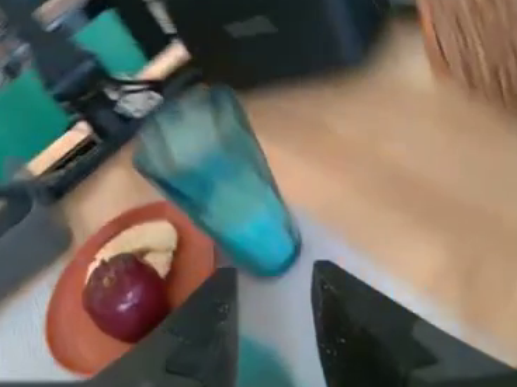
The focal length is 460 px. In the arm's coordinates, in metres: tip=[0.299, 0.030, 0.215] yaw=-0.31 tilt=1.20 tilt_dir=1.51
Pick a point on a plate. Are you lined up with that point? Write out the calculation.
Plate: at (84, 348)
Where the gripper would land if lowered vertically: below the image
Offset right in the image ≈ -0.301 m
Offset up in the image ≈ 0.142 m
Image right, in the arm's axes = (cos(yaw), sin(yaw)) = (cos(-0.31), sin(-0.31)) = (0.952, -0.305)
Image up, in the arm's axes = (-sin(yaw), cos(yaw)) = (0.305, 0.952)
Move = offset right * image right + offset up * image up = -0.301 * (0.952, -0.305) + 0.142 * (0.305, 0.952) = (-0.243, 0.227) m
New position = tip + move = (0.299, 0.030) + (-0.243, 0.227) = (0.056, 0.257) m
Distance to move = sqrt((-0.243)^2 + 0.227^2) = 0.333 m
Lined up (within 0.02 m)? 0.333 >= 0.02, so no
